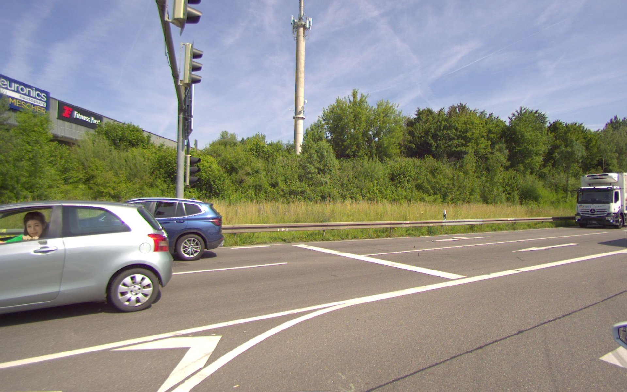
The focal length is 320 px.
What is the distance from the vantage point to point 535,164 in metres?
49.3

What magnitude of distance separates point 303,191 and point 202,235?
87.9 feet

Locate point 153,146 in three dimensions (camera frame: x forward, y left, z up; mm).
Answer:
(30353, 15326, 4729)

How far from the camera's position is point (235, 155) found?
32043mm

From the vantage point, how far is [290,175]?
32944mm

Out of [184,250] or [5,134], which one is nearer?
[184,250]

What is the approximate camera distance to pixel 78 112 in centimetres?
4300

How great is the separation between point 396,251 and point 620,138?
3011 inches

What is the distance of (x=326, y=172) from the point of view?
34171 mm

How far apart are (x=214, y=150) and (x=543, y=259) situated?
30.8 m

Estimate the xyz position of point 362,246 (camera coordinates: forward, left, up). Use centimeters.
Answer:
(1160, -170, -168)

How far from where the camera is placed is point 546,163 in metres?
52.7

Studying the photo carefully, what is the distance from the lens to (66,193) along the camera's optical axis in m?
22.8

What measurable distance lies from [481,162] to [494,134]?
32.7 feet

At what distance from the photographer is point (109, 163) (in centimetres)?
2612

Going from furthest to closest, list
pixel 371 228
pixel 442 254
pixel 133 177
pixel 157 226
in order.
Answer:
pixel 133 177, pixel 371 228, pixel 442 254, pixel 157 226

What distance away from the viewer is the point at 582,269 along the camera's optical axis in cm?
754

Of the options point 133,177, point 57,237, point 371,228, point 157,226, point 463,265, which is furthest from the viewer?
point 133,177

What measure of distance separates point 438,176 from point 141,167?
32.6m

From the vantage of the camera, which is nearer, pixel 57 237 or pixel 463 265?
pixel 57 237

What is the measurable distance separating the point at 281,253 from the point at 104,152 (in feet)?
75.1

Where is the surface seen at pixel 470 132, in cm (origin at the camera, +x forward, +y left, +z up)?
(4779, -2290, 941)

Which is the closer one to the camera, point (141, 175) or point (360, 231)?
point (360, 231)
